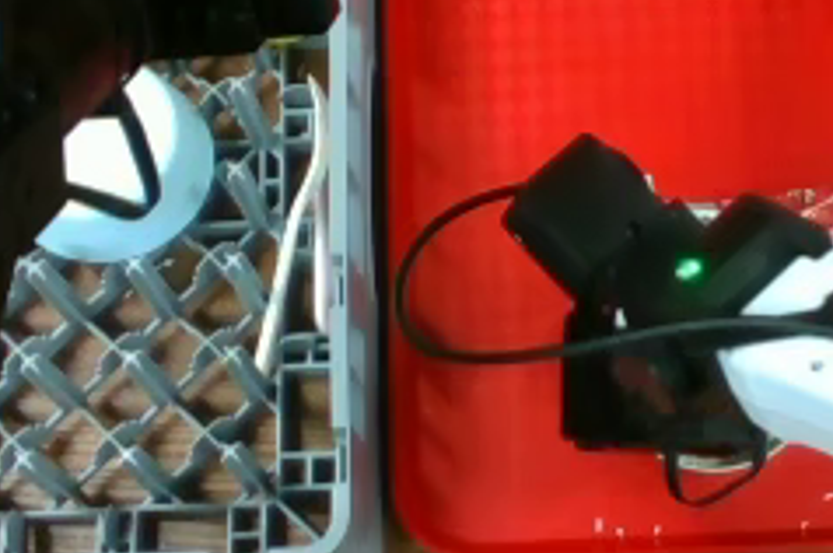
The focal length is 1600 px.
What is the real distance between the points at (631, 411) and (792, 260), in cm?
18.7
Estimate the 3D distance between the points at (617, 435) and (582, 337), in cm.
5.1
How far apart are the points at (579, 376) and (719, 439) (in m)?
0.074
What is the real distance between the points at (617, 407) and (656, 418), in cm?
3.6
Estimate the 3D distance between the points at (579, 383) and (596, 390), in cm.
0.9
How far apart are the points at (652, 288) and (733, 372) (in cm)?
4.8
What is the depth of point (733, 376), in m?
0.589
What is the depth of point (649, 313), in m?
0.608
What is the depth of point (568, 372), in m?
0.774
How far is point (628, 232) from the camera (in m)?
0.664
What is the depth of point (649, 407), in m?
0.730
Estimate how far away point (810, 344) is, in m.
0.558
